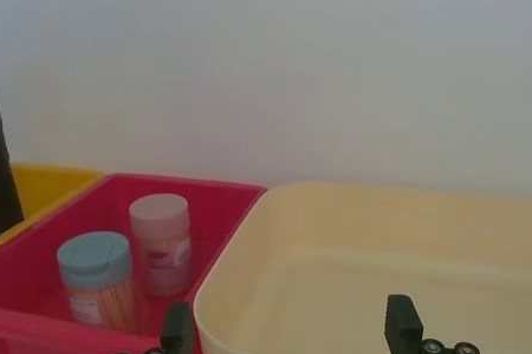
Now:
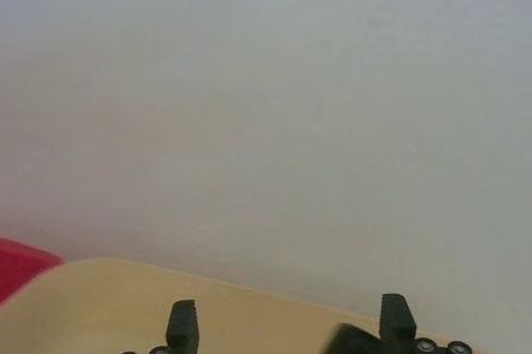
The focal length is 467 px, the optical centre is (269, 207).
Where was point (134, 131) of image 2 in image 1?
[260, 84]
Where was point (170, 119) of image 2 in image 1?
[292, 68]
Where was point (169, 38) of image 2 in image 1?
out of view
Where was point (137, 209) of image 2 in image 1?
[265, 153]
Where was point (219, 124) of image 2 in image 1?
[335, 64]
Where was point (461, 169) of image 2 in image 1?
out of view
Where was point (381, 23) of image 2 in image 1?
out of view
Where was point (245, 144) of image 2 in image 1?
[359, 78]
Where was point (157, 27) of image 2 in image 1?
out of view
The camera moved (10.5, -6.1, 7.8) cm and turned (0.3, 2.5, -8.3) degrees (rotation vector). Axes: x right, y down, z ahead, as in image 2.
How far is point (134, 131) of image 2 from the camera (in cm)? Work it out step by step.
Same point in image 1: (260, 84)
Lens distortion: small
With the camera's turn undone = (260, 84) rotated by (-0.3, -2.5, 8.3) degrees = (257, 85)
Parallax in x = 257 - 134 = 123 px
Pixels from centre = 257 - 269 = -12 px
Depth = (focal length * move right - pixels from centre * move ahead) / parallax = (467 * 10.5 - (-12) * 7.8) / 123 = (4903.5 - (-93.6)) / 123 = 4997.1 / 123 = 40.6 cm
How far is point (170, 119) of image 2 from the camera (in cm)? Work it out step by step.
Same point in image 1: (292, 68)
Lens distortion: small
With the camera's turn undone = (292, 68) rotated by (-0.3, -2.5, 8.3) degrees = (291, 74)
Parallax in x = 291 - 170 = 121 px
Pixels from centre = 291 - 269 = 22 px
Depth = (focal length * move right - pixels from centre * move ahead) / parallax = (467 * 10.5 - 22 * 7.8) / 121 = (4903.5 - 171.6) / 121 = 4731.9 / 121 = 39.1 cm
